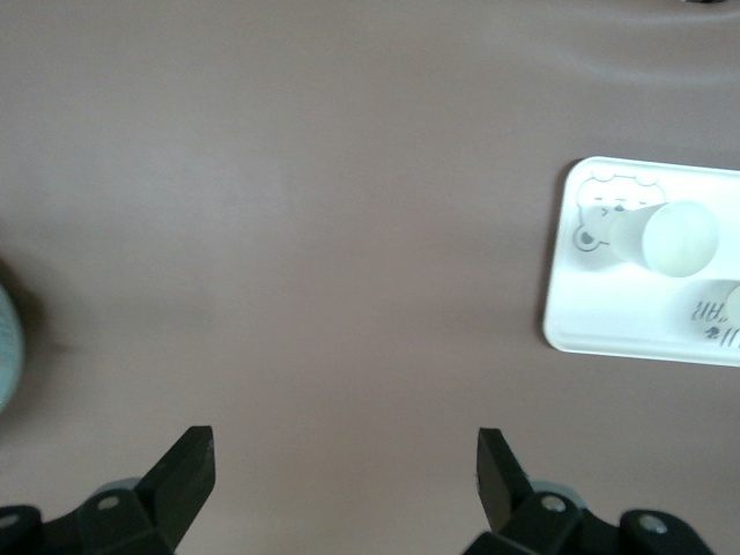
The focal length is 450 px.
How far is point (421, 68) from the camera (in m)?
0.477
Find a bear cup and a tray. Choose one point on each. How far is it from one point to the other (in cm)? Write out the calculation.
Bear cup: pixel (664, 234), depth ≈ 42.6 cm
Tray: pixel (561, 289), depth ≈ 51.2 cm
Offset in the image plane ≈ 8.3 cm
Depth offset = 51.2 − 42.6 = 8.6 cm
Straight-line distance = √(offset in the image plane² + depth offset²) = √(8.3² + 8.6²) = 12.0 cm
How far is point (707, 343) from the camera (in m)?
0.525
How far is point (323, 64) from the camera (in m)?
0.475
